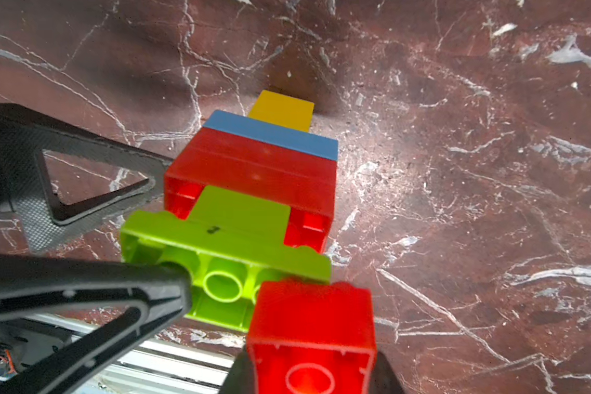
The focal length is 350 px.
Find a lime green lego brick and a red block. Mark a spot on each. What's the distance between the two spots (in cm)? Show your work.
Lime green lego brick: at (228, 261), depth ≈ 10.7 cm
Red block: at (311, 335), depth ≈ 8.7 cm
Difference across the image ≈ 2.8 cm
Depth difference = 10.7 − 8.7 = 2.0 cm
Total distance = √(difference across the image² + depth difference²) = √(2.8² + 2.0²) = 3.4 cm
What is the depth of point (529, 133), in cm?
20.9
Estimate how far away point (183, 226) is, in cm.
11.0
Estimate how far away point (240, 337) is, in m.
0.32
